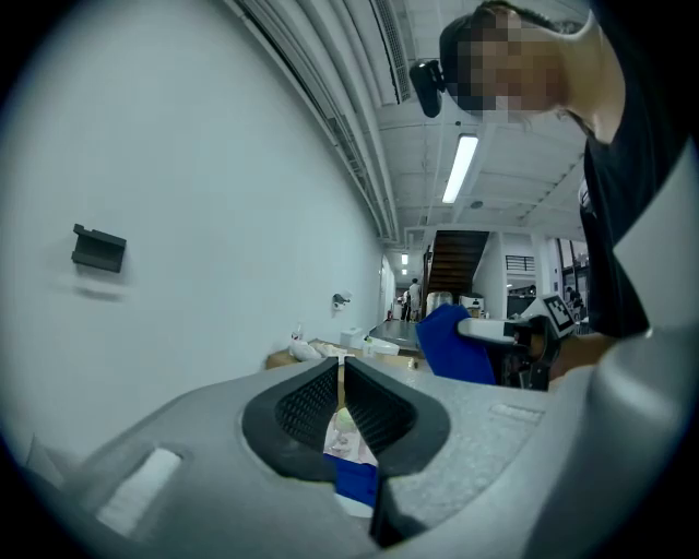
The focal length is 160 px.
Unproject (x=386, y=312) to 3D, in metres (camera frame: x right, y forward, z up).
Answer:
(1.271, 4.806, -1.084)

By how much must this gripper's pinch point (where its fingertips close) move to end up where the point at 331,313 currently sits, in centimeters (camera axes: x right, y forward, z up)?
(-13.5, 158.8, -33.6)

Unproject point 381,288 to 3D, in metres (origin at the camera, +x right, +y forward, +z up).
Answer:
(1.010, 4.316, -0.320)

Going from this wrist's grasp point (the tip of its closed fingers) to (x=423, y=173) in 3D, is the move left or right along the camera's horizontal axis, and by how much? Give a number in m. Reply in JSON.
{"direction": "right", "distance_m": 1.151}

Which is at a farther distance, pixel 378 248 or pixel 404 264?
pixel 404 264

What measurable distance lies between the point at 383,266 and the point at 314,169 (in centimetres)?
349.8

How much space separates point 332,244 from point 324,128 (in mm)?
1122

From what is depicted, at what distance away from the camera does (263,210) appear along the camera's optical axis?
2.805 feet

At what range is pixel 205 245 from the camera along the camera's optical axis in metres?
0.571

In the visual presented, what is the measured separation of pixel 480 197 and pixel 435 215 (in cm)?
99.2

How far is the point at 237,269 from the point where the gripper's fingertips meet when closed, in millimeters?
815

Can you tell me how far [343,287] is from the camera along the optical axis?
6.479 feet

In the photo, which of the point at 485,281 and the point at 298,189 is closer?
the point at 298,189

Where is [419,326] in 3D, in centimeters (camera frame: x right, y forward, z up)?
(10.4, 20.8, -6.9)

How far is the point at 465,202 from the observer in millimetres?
2360

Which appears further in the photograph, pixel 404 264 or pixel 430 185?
pixel 404 264

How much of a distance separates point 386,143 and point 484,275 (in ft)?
11.575

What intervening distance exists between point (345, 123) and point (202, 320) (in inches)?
75.74

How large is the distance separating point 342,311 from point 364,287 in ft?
3.207

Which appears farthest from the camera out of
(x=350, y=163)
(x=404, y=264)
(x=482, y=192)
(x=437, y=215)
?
(x=404, y=264)

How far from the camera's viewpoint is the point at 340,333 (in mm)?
1916

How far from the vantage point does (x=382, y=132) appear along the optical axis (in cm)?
152.6

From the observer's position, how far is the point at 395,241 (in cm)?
386.3

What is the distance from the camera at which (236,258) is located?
718 millimetres

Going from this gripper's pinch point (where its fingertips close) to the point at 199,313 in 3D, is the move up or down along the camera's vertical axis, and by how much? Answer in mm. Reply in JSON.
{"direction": "down", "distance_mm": 100}

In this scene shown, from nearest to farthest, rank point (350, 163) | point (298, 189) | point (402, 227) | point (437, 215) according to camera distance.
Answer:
point (298, 189), point (350, 163), point (437, 215), point (402, 227)

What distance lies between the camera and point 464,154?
1236mm
